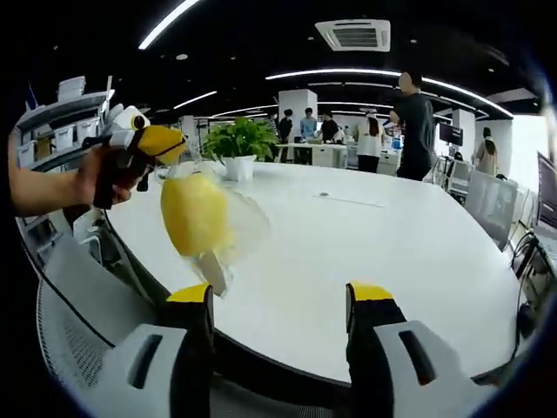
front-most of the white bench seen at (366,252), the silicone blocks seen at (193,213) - the silicone blocks
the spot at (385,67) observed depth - 99.2 in
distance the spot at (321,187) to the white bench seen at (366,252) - 18.0 in
